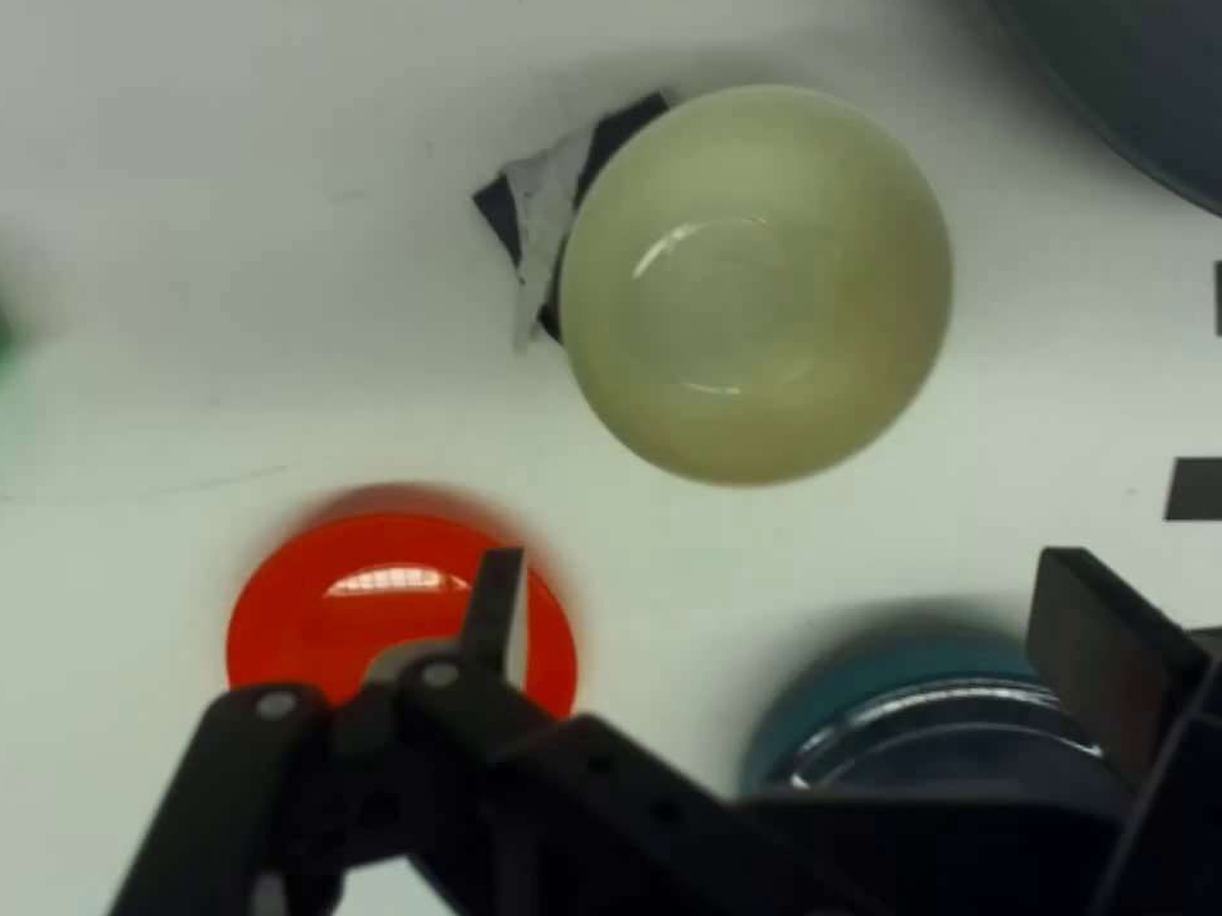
The physical width of the white bowl comes out to 8.6 cm.
From the viewpoint of this photo, the white bowl is 22.2 cm away.
